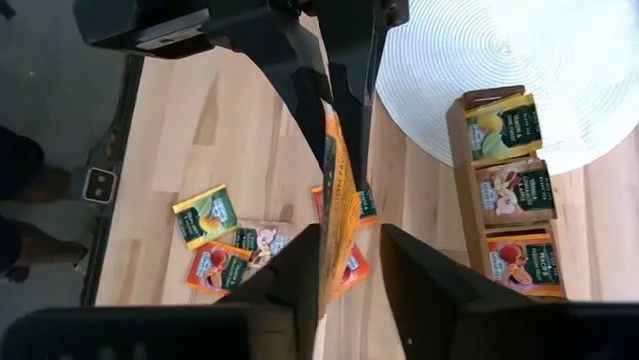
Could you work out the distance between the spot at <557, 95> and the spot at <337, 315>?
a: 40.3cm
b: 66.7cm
a

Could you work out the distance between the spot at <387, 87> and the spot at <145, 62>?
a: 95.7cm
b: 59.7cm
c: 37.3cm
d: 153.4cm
c

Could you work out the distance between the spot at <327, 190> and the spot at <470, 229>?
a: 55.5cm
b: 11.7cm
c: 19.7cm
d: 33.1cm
d

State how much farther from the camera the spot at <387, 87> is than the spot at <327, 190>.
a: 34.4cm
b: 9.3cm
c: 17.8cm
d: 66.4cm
a

